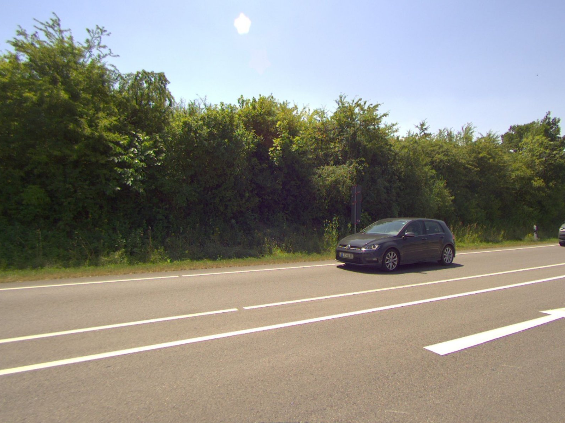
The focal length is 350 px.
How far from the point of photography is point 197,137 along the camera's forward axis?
12961 mm

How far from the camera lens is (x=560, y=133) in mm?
28632

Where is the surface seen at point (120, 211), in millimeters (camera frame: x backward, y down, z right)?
(-12955, -2, -5984)

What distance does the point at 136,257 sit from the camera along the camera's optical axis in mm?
11008

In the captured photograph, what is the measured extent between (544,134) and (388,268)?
2912 centimetres

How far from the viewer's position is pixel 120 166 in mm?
13238

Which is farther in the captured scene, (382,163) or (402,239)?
(382,163)

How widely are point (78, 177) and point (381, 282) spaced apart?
34.6ft

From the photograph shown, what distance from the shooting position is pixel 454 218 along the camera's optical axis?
22.9 meters

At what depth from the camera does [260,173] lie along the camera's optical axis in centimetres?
1532

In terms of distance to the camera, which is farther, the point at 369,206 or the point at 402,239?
the point at 369,206

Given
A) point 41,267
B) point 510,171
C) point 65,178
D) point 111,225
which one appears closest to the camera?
point 41,267

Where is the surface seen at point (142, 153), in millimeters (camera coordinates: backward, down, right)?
(-12606, -2018, -5030)

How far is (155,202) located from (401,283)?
32.7 feet

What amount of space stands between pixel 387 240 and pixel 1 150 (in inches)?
486

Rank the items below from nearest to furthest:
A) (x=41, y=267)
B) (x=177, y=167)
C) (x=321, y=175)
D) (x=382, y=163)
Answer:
(x=41, y=267) < (x=177, y=167) < (x=321, y=175) < (x=382, y=163)

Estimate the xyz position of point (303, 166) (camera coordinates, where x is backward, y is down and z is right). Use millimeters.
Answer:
(-16465, -2035, 1005)

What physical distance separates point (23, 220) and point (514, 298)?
1372 centimetres

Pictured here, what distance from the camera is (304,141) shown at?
54.5 ft

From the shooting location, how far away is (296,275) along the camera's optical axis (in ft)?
26.9

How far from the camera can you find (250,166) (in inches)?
675

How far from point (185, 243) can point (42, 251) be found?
161 inches

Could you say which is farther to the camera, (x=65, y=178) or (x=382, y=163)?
(x=382, y=163)
